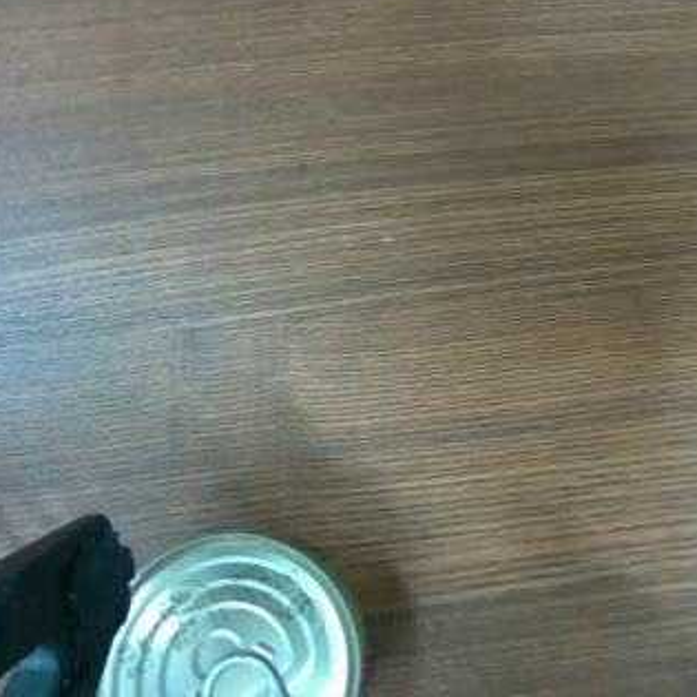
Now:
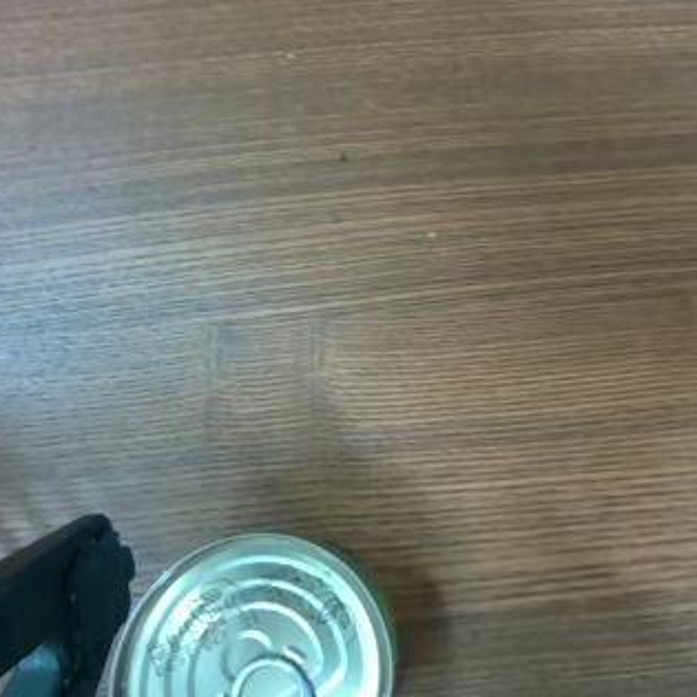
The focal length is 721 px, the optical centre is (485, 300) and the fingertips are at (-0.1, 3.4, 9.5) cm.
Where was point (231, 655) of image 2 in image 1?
[202, 654]
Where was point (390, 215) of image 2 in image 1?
[349, 221]
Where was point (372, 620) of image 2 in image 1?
[340, 615]
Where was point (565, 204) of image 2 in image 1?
[520, 206]
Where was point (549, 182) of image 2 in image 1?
[504, 185]
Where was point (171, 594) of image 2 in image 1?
[141, 596]
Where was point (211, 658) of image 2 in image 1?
[182, 658]
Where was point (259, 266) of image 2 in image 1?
[223, 273]
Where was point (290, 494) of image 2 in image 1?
[256, 496]
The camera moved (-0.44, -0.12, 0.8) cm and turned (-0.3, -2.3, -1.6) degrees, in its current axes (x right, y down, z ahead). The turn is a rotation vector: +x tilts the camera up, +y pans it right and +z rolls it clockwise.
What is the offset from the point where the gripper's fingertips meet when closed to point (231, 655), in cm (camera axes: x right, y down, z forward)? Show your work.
Same point in image 1: (202, 654)
Lens distortion: small
Corrected for the turn = (202, 654) rotated by (0.3, 2.3, 1.6) degrees = (226, 637)
Parallax in y = 637 − 655 = -18 px
Pixels from centre = 637 − 300 = 337 px
Depth = (focal length × move down − pixels from centre × move ahead) ÷ parallax = (721 × (-0.12) − 337 × 0.8) ÷ (-18) = (-86.52 − 269.6) ÷ (-18) = -356.12 ÷ (-18) = 19.8 cm
Right of the camera ≈ -7.1 cm
Down from the camera ≈ 9.9 cm
From the fingertips = (right, down, depth) − fingertips = (-7.1, 9.9, 19.8) − (-0.1, 3.4, 9.5) = (-7.0, 6.5, 10.3) cm
Between the fingers? no
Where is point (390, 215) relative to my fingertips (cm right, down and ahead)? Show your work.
Same point in image 1: (349, 221)
Lens distortion: small
Corrected for the turn = (349, 221) rotated by (0.3, 2.3, 1.6) degrees = (381, 214)
Parallax in x = 381 − 390 = -9 px, too small to triangulate
Depth by eye ≈ 27.0 cm
Right of the camera = (x − centre x) × depth ÷ focal length = (390 − 485) × 27.0 ÷ 721 = -3.6 cm
Down from the camera = (y − centre y) × depth ÷ focal length = (215 − 300) × 27.0 ÷ 721 = -3.2 cm
From the fingertips = (right, down, depth) − fingertips = (-3.6, -3.2, 27.0) − (-0.1, 3.4, 9.5) = (-3.5, -6.6, 17.5) cm
Between the fingers? no
